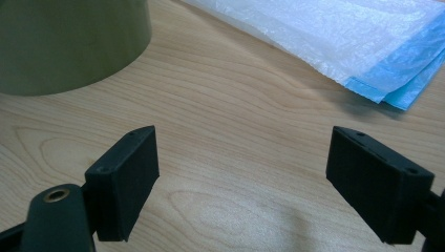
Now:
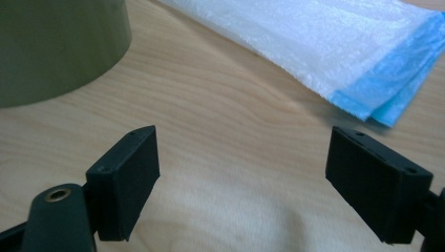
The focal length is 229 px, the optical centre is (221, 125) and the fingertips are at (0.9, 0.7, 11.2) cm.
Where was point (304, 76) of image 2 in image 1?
[320, 64]
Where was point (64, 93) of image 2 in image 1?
[94, 82]
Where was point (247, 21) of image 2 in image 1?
[264, 15]
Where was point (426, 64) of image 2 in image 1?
[441, 54]
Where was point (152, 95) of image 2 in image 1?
[176, 83]
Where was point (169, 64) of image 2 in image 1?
[190, 56]
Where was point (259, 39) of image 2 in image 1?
[276, 31]
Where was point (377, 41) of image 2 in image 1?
[391, 33]
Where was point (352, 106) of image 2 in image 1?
[366, 91]
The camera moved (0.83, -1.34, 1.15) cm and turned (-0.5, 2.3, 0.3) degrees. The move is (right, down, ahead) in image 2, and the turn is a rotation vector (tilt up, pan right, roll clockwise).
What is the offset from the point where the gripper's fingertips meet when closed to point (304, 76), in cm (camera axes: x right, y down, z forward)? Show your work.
Match in image 1: (320, 64)
Lens distortion: small
Without the rotation = (320, 64) rotated by (0.5, -2.3, -0.3) degrees = (309, 62)
Shift in y = 62 − 76 = -14 px
Pixels from centre = 62 − 125 = -63 px
Depth = (focal length × move down − pixels from centre × move ahead) / shift = (229 × (-1.34) − (-63) × 1.15) / (-14) = (-306.86 − (-72.45)) / (-14) = -234.41 / (-14) = 16.7 cm
Right of the camera = (x − centre x) × depth / focal length = (304 − 221) × 16.7 / 229 = 6.1 cm
Down from the camera = (y − centre y) × depth / focal length = (76 − 125) × 16.7 / 229 = -3.6 cm
From the fingertips = (right, down, depth) − fingertips = (6.1, -3.6, 16.7) − (0.9, 0.7, 11.2) = (5.2, -4.3, 5.5) cm
Is that point where the fingertips would close? no
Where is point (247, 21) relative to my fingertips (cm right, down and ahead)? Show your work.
Match in image 1: (264, 15)
Lens distortion: small
Without the rotation = (264, 15) rotated by (0.5, -2.3, -0.3) degrees = (254, 13)
Shift in y = 13 − 21 = -8 px, too small to triangulate
Depth ≈ 23.2 cm
Right of the camera = (x − centre x) × depth / focal length = (247 − 221) × 23.2 / 229 = 2.6 cm
Down from the camera = (y − centre y) × depth / focal length = (21 − 125) × 23.2 / 229 = -10.5 cm
From the fingertips = (right, down, depth) − fingertips = (2.6, -10.5, 23.2) − (0.9, 0.7, 11.2) = (1.7, -11.2, 12.0) cm
Is that point where the fingertips would close? no
